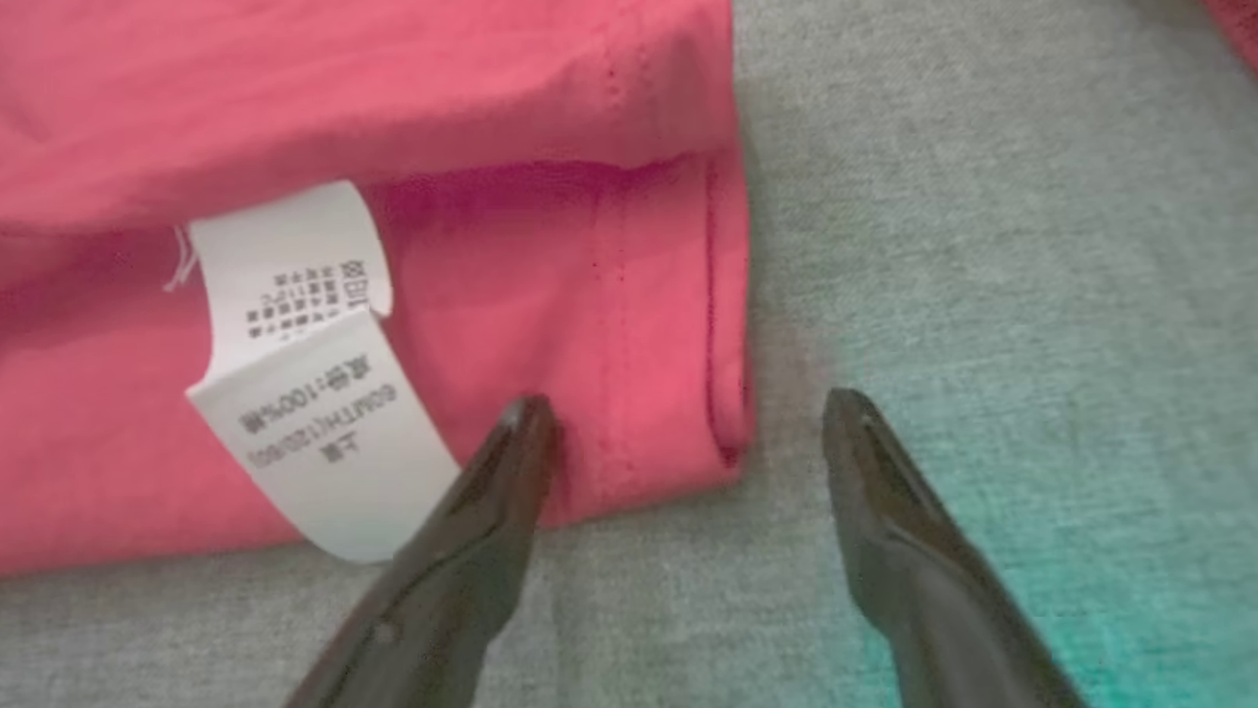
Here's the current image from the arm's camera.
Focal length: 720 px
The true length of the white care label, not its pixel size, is 2.2 inches.
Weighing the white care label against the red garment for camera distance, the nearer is the white care label.
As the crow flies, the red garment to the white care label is 5.5 inches.
